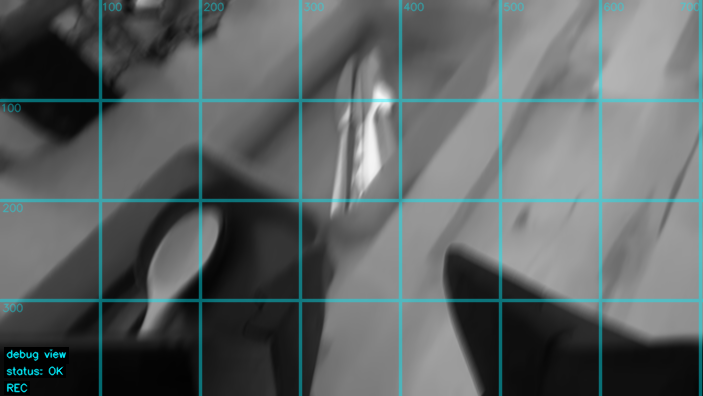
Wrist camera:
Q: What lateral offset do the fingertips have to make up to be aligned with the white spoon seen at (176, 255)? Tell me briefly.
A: Probably 0.162 metres to the left.
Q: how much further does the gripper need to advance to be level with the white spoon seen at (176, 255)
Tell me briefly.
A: Around 0.169 metres to go.
